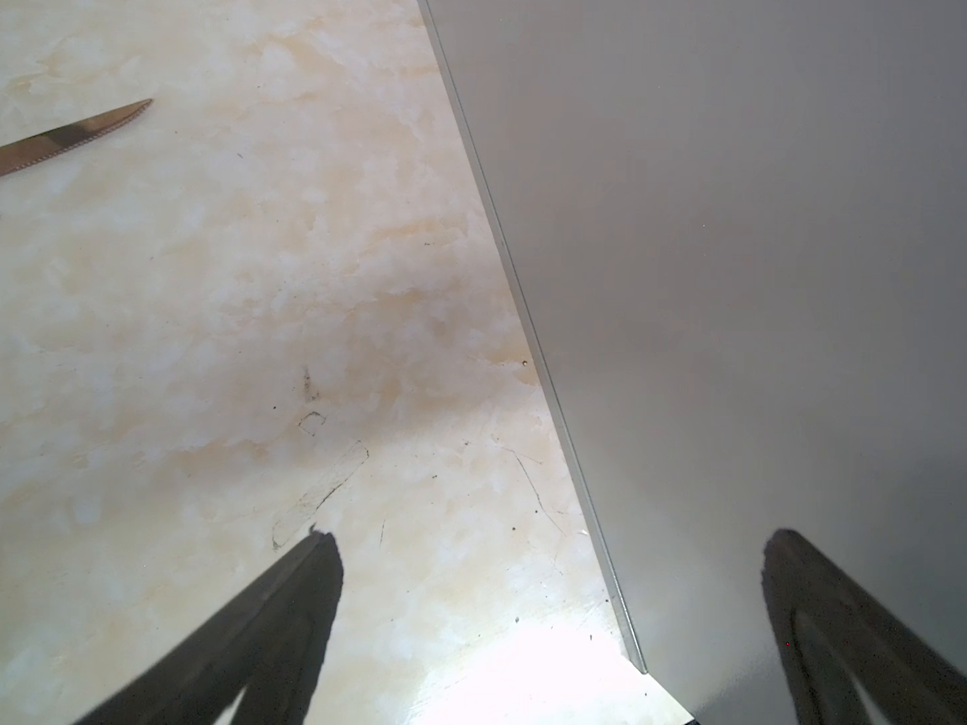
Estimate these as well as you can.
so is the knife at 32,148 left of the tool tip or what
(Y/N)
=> Y
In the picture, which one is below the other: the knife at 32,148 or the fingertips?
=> the fingertips
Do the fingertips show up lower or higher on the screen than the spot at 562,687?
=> higher
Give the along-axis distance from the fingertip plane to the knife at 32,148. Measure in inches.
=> approx. 10.1 inches
